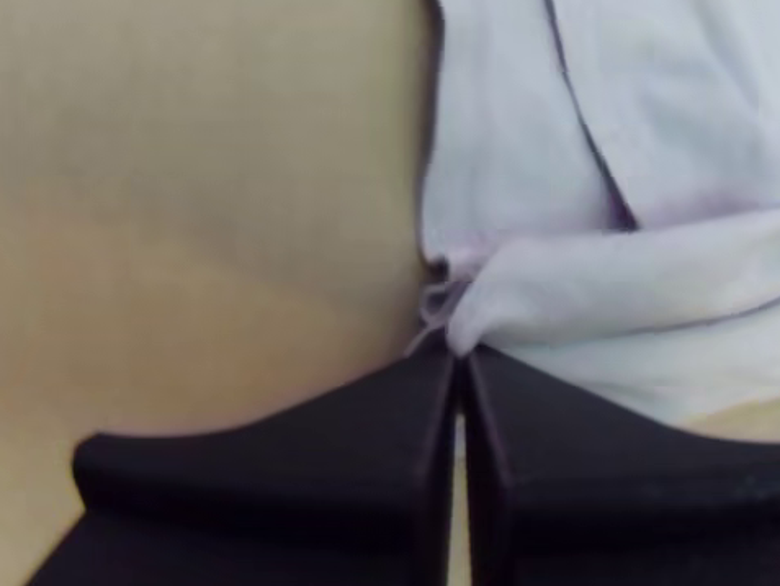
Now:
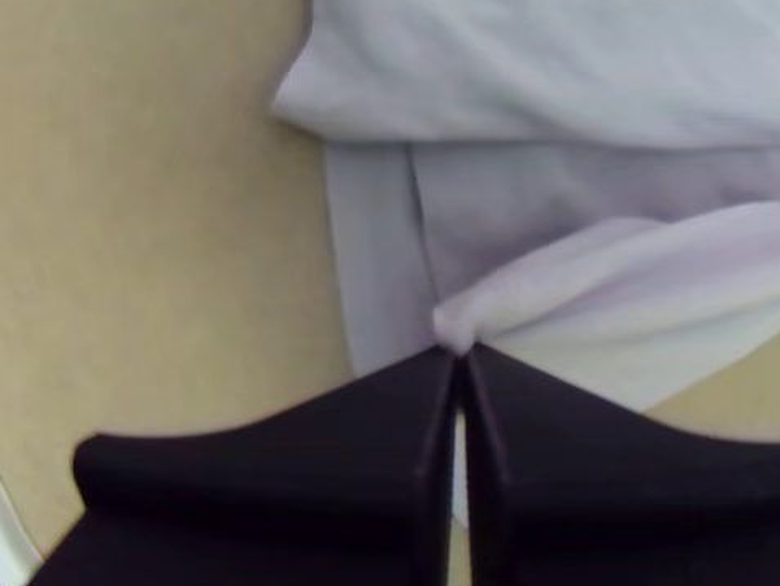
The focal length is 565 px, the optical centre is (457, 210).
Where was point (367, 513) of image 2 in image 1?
on the gripper
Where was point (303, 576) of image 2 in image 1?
on the gripper
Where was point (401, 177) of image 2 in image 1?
out of view
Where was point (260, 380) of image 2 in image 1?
out of view
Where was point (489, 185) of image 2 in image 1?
out of view
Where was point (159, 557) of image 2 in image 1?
on the gripper
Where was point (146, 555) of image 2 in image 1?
on the gripper
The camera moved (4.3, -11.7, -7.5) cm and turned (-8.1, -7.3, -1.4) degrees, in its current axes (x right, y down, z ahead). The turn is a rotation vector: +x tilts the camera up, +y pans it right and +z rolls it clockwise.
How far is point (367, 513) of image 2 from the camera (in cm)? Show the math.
In image 1: it moves with the camera, so can't triangulate
Estimated depth ≈ 3.8 cm
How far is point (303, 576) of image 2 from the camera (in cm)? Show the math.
In image 1: it moves with the camera, so can't triangulate
Estimated depth ≈ 3.6 cm
